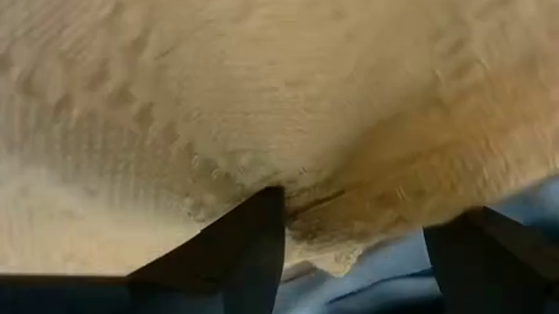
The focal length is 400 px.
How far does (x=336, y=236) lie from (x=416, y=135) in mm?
34

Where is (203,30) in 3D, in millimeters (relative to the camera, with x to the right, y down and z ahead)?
(-15, -24, 77)

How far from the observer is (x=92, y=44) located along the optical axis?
0.077 metres

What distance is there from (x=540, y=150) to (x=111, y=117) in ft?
0.319

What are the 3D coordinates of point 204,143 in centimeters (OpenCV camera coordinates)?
(-1.7, -0.3, 9.2)

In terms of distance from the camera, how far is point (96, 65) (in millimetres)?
79

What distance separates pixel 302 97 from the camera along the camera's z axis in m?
0.086

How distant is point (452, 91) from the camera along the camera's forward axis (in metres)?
0.086

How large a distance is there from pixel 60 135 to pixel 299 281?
0.074 m

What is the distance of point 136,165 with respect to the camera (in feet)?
0.309

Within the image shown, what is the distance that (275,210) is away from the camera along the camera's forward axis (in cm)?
9.0

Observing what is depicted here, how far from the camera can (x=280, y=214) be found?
0.304 ft

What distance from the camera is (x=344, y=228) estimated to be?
0.104 metres

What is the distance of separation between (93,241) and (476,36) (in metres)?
0.104

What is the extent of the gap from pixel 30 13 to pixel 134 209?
49mm

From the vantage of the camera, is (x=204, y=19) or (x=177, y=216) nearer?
(x=204, y=19)

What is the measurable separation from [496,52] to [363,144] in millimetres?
35

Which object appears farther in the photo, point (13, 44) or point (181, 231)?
point (181, 231)

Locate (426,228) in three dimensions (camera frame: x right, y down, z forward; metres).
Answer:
(0.036, 0.018, 0.098)

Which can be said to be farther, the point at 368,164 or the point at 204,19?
the point at 368,164

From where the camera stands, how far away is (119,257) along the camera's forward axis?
0.370ft
